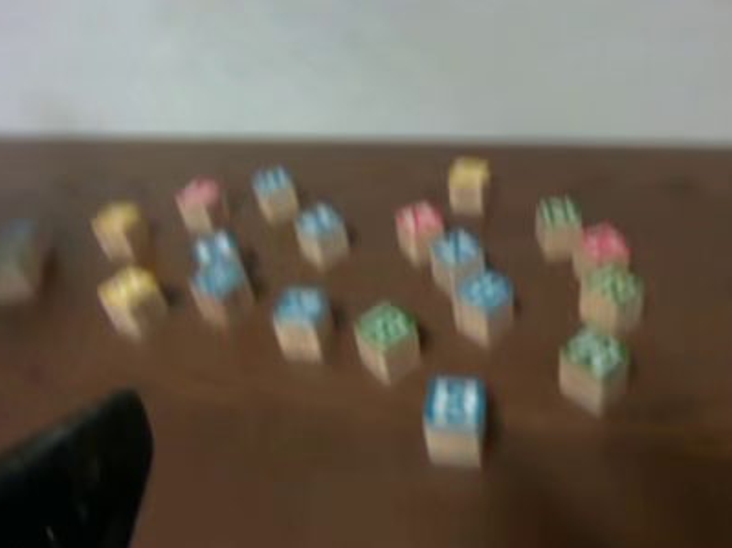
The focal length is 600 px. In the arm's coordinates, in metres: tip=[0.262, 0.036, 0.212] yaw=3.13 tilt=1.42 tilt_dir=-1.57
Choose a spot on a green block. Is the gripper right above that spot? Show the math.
Green block: pixel (593, 350)
Going straight down, the gripper lands: below the picture
Gap right in the picture ≈ 0.070 m
Gap up in the picture ≈ 0.191 m
Picture right, in the arm's axes = (cos(yaw), sin(yaw)) = (cos(3.13), sin(3.13)) = (-1.000, 0.012)
Picture up, in the arm's axes = (-sin(yaw), cos(yaw)) = (-0.012, -1.000)
Move = gap right · picture right + gap up · picture up = 0.070 · (-1.000, 0.012) + 0.191 · (-0.012, -1.000) = (-0.072, -0.190) m
Goal = tip + move = (0.262, 0.036) + (-0.072, -0.190) = (0.190, -0.154) m
Distance to move = √((-0.072)² + (-0.190)²) = 0.203 m
Lined up (within 0.02 m)? 0.203 ≥ 0.02, so no
